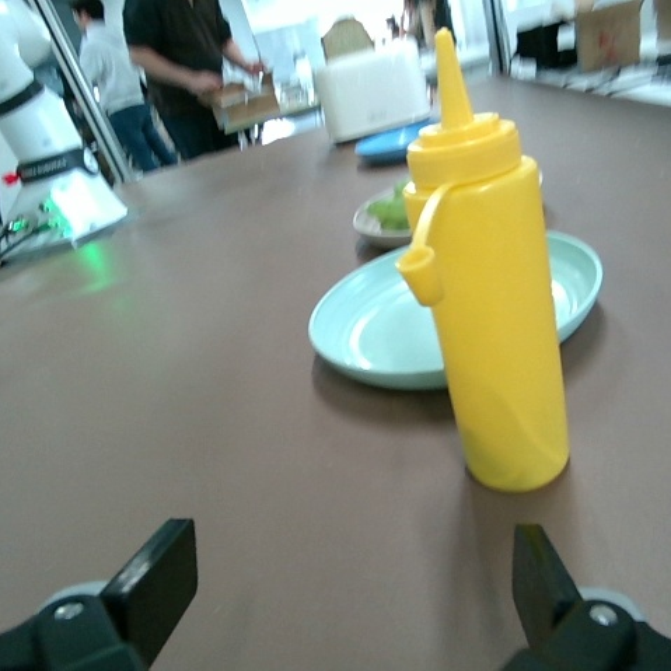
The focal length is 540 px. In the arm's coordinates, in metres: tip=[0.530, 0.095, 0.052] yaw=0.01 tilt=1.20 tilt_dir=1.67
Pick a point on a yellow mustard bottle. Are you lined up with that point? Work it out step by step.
Yellow mustard bottle: pixel (474, 265)
Where the gripper would land if it went straight down: (405, 642)
Gap right in the picture ≈ 0.053 m
Gap up in the picture ≈ 0.051 m
Picture right, in the arm's axes = (cos(yaw), sin(yaw)) = (cos(0.01), sin(0.01)) = (1.000, 0.010)
Picture up, in the arm's axes = (-sin(yaw), cos(yaw)) = (-0.010, 1.000)
Move = gap right * picture right + gap up * picture up = 0.053 * (1.000, 0.010) + 0.051 * (-0.010, 1.000) = (0.052, 0.052) m
Goal = tip + move = (0.530, 0.095) + (0.052, 0.052) = (0.582, 0.147) m
Distance to move = sqrt(0.052^2 + 0.052^2) = 0.074 m
Lined up (within 0.02 m)? 0.074 >= 0.02, so no
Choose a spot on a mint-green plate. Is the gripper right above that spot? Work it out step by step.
Mint-green plate: pixel (371, 331)
Where the gripper would land if it went straight down: (405, 642)
Gap right in the picture ≈ -0.015 m
Gap up in the picture ≈ 0.228 m
Picture right, in the arm's axes = (cos(yaw), sin(yaw)) = (cos(0.01), sin(0.01)) = (1.000, 0.010)
Picture up, in the arm's axes = (-sin(yaw), cos(yaw)) = (-0.010, 1.000)
Move = gap right * picture right + gap up * picture up = -0.015 * (1.000, 0.010) + 0.228 * (-0.010, 1.000) = (-0.017, 0.228) m
Goal = tip + move = (0.530, 0.095) + (-0.017, 0.228) = (0.513, 0.323) m
Distance to move = sqrt((-0.017)^2 + 0.228^2) = 0.229 m
Lined up (within 0.02 m)? 0.229 >= 0.02, so no
